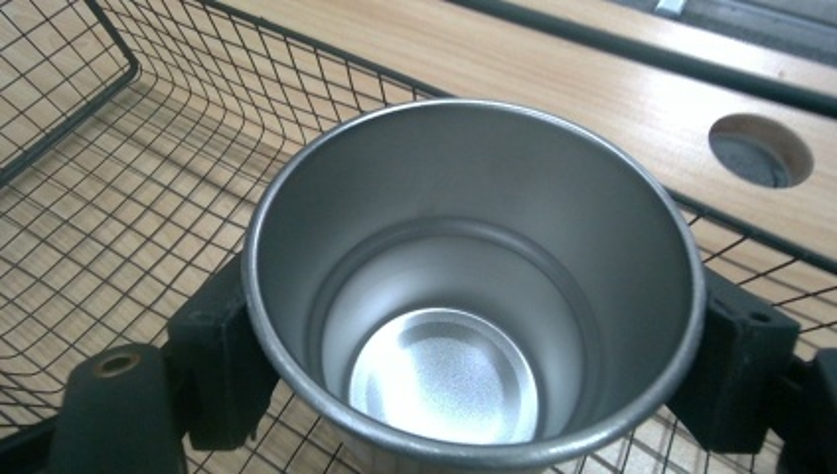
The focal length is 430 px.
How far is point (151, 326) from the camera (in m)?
0.18
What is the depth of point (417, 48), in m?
0.26
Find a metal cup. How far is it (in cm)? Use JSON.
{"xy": [474, 271], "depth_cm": 12.5}
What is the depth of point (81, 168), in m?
0.22
